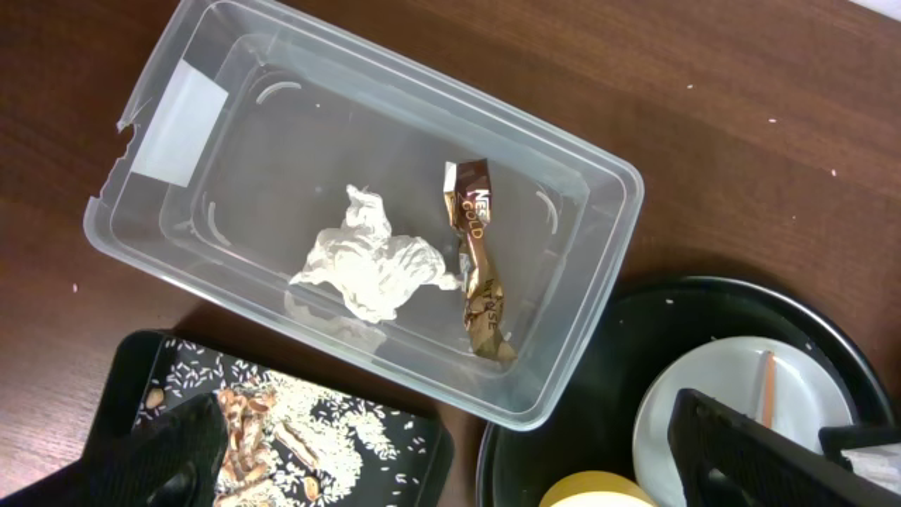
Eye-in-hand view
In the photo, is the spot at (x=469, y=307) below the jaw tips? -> No.
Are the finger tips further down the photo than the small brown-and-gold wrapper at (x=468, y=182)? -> Yes.
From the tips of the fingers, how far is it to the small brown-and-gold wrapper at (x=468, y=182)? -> 26.6 centimeters.
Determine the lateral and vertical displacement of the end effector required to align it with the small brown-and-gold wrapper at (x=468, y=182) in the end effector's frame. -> 1.2 centimeters right and 3.1 centimeters down.
